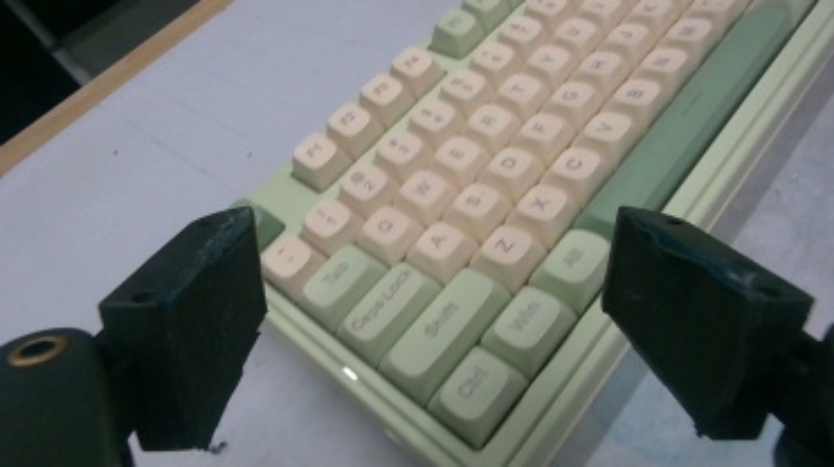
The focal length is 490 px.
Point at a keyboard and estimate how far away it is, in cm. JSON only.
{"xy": [569, 108], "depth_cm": 17.1}
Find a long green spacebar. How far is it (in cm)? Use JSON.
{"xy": [646, 180], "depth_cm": 14.8}
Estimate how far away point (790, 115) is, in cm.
18.0
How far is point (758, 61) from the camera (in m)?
0.166
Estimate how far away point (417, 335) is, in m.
0.137
